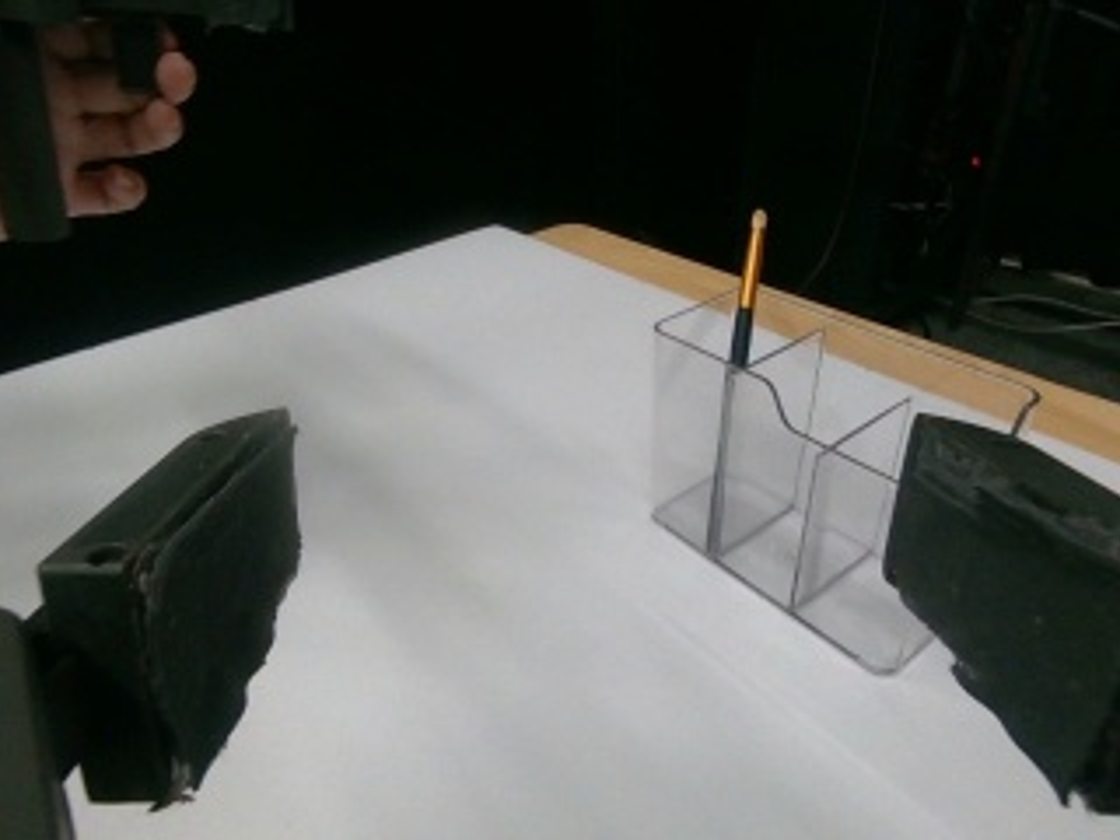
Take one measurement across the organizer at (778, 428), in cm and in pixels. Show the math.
Actual size ≈ 11.6 cm
Edge pixels: (746, 583), (864, 325)
Size in the image = sqrt((864 - 746)^2 + (583 - 325)^2) = 284 px
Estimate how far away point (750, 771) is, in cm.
25.5
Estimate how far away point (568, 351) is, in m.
0.516
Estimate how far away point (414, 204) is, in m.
1.515
